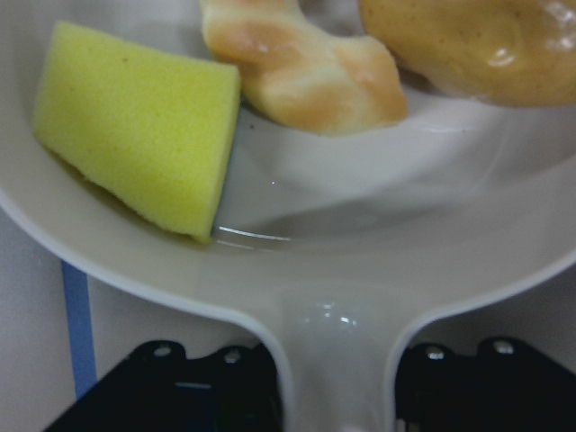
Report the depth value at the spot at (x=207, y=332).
about 18.0 cm
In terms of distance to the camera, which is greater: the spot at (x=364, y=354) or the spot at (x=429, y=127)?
the spot at (x=429, y=127)
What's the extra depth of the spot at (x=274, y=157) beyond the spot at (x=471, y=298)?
about 4.5 cm
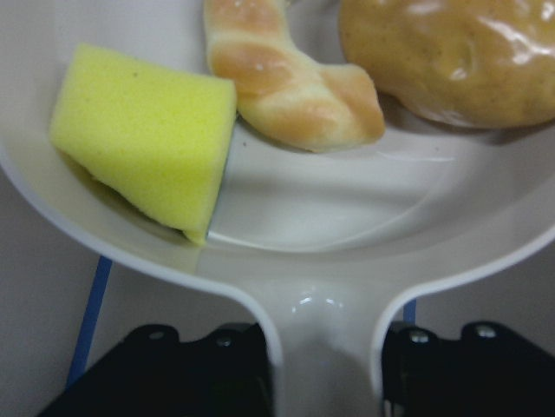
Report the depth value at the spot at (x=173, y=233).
about 15.7 cm
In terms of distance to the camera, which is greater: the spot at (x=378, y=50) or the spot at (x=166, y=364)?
the spot at (x=378, y=50)
